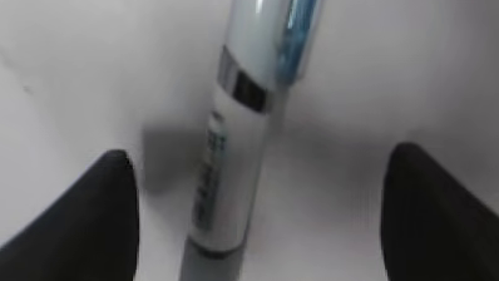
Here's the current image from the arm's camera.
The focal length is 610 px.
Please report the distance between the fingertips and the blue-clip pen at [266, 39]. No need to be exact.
approximately 0.03 metres
